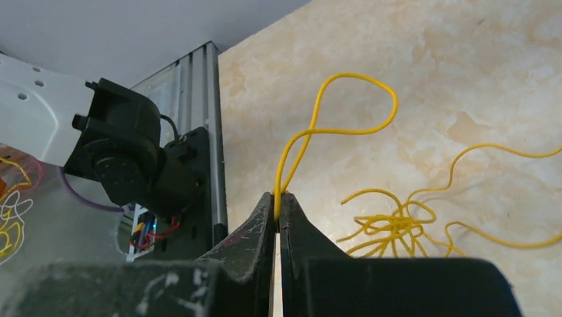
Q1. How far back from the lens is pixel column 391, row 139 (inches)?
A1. 12.1 inches

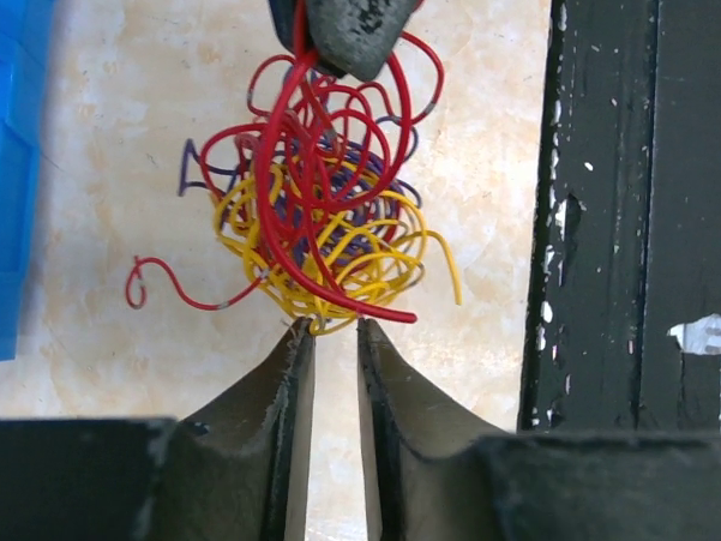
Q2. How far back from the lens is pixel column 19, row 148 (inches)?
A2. 9.7 inches

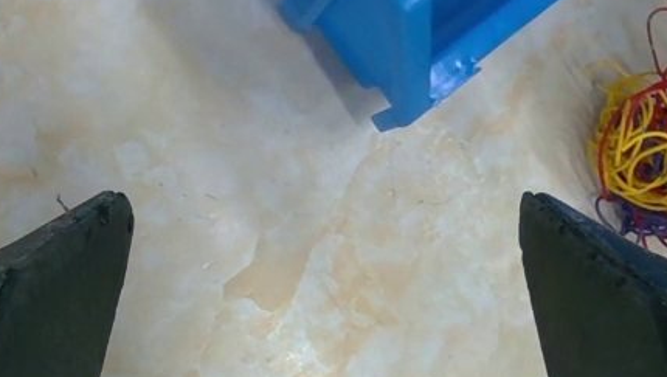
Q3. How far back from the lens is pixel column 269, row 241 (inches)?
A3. 12.0 inches

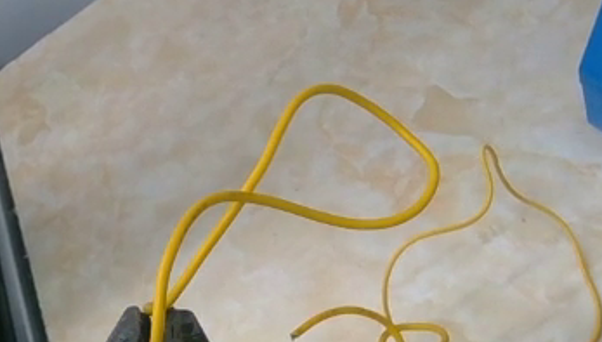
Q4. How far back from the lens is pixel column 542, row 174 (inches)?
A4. 13.8 inches

